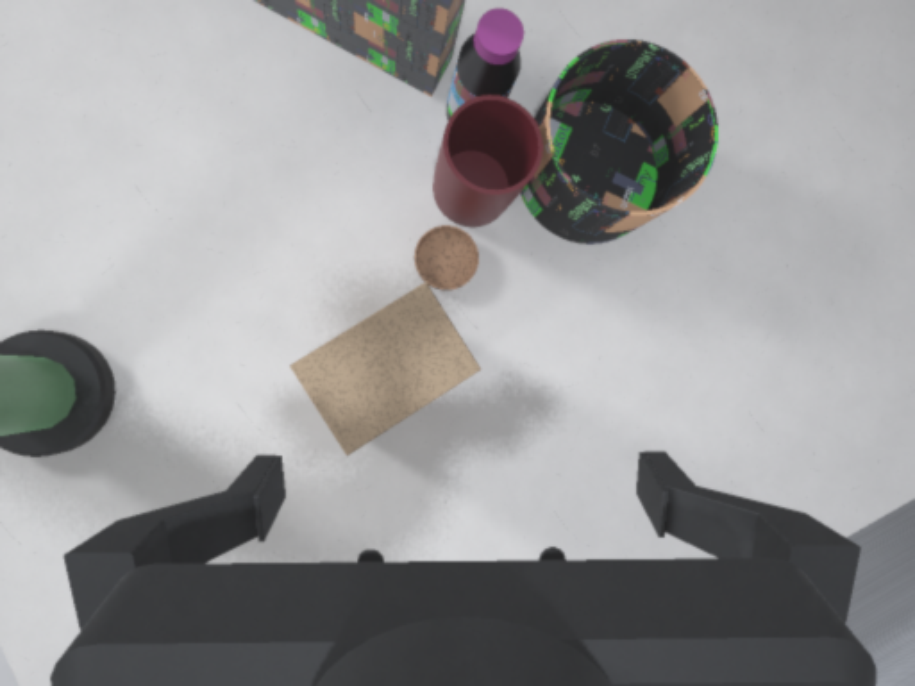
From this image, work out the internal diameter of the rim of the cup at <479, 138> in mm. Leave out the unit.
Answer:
60
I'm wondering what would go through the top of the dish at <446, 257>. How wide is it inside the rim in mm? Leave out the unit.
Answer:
48
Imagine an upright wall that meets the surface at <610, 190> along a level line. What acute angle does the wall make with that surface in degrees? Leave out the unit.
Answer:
90
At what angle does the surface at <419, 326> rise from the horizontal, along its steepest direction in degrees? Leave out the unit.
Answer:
0
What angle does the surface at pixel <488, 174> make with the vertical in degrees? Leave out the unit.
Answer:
90
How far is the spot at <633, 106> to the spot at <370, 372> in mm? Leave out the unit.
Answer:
326
